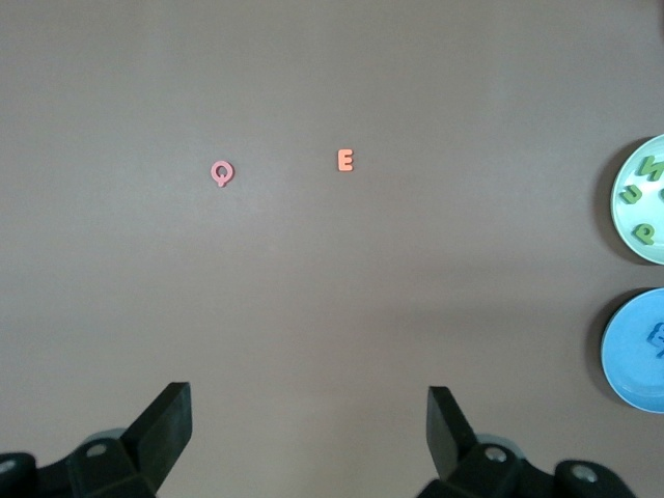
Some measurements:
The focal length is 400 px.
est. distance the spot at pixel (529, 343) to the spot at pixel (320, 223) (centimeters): 38.5
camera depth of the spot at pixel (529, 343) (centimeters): 63.8
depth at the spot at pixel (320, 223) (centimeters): 62.6
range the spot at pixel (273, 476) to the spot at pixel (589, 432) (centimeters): 52.3
